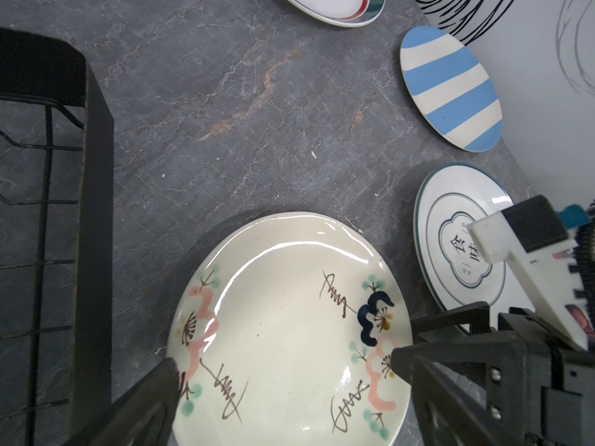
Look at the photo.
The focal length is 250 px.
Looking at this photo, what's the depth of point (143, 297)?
17.8 centimeters.
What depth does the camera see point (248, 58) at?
26.4 centimeters.
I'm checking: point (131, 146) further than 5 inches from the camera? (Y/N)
Y.
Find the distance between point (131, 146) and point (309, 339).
20.6 centimeters.
